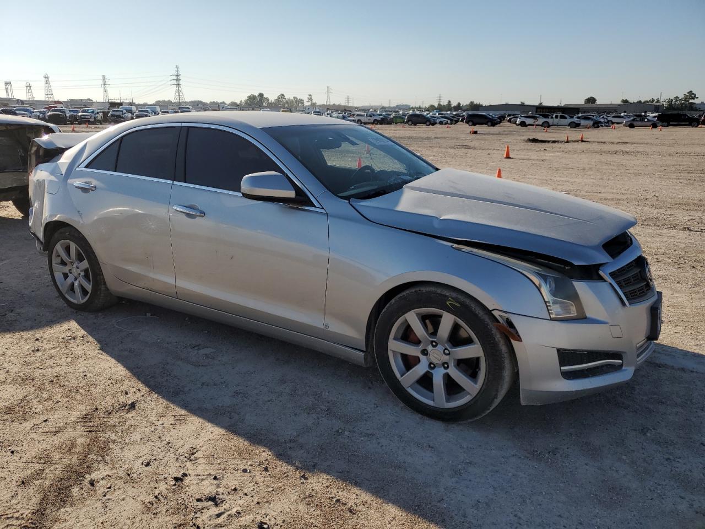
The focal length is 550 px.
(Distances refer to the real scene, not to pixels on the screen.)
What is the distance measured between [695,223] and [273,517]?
8.43 m

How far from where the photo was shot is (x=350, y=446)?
3102 mm

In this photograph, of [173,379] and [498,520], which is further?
[173,379]

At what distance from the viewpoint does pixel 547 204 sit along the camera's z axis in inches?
143

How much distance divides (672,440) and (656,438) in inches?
3.2

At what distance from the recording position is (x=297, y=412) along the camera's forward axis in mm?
3453

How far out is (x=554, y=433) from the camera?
323cm

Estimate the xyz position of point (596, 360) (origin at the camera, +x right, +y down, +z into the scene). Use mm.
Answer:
(1341, 525, 2996)

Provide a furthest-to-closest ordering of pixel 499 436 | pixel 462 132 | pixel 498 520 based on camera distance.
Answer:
pixel 462 132 > pixel 499 436 > pixel 498 520

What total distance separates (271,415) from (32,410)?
154 cm

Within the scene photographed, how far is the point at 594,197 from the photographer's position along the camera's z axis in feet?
36.5

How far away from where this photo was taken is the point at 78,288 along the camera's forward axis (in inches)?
196

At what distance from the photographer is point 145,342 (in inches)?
176

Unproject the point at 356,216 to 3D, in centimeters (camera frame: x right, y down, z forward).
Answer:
(3, -30, 343)

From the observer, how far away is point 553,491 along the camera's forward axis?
2.73 metres

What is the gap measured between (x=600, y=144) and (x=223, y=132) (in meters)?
29.5

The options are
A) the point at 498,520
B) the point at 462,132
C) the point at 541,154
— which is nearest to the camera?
the point at 498,520

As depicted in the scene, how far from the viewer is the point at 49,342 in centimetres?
447

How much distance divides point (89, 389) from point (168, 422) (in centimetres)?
78

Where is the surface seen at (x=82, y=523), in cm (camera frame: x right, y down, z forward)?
(-125, 120, 252)

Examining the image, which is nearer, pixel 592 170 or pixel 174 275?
pixel 174 275

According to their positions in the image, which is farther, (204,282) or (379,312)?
(204,282)

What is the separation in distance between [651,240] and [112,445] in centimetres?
710
